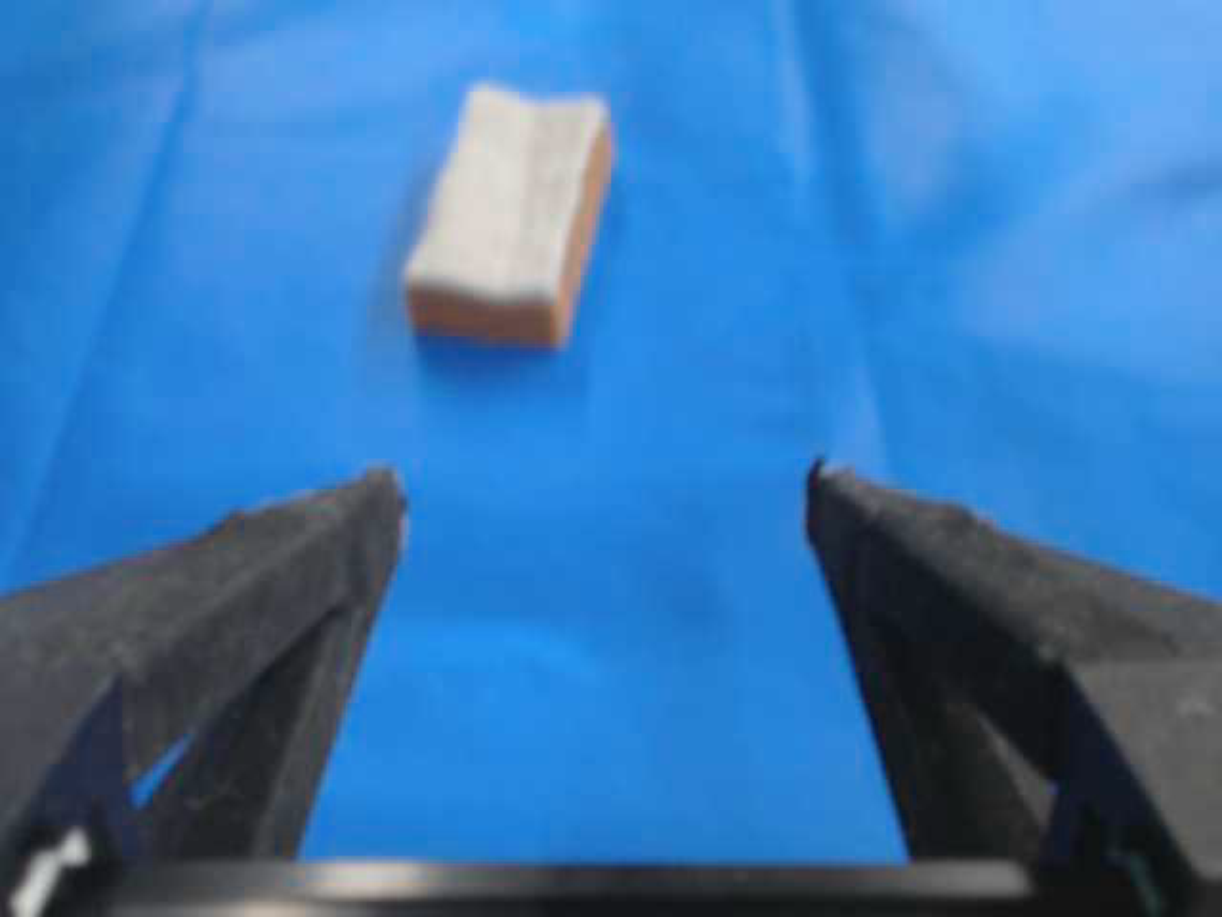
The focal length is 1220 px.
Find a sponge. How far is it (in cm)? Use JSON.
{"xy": [510, 186], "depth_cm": 44.3}
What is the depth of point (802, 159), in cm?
49.4
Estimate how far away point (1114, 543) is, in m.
0.379
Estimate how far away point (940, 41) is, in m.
0.544
